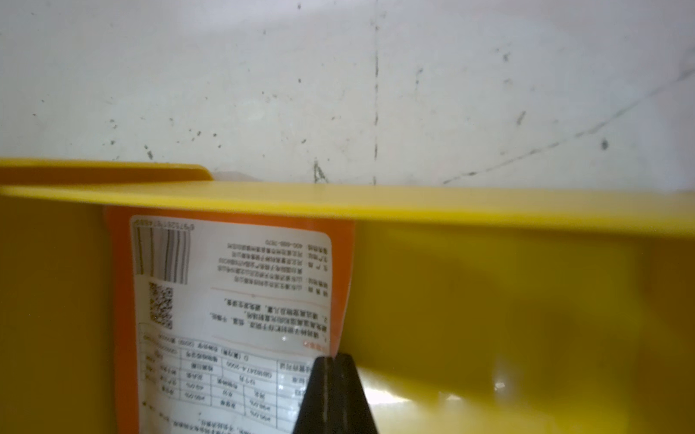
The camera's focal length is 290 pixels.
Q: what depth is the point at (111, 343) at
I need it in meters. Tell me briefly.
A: The range from the camera to the point at (111, 343) is 0.108 meters.
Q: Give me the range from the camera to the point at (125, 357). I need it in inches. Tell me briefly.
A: Looking through the camera, the point at (125, 357) is about 4.3 inches away.
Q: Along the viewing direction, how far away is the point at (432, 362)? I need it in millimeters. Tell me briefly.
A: Looking through the camera, the point at (432, 362) is about 96 millimeters away.
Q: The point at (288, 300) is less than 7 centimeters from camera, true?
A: nope
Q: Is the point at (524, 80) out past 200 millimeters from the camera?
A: nope
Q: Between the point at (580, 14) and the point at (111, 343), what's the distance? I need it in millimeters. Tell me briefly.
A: The straight-line distance between the point at (580, 14) and the point at (111, 343) is 182 millimeters.
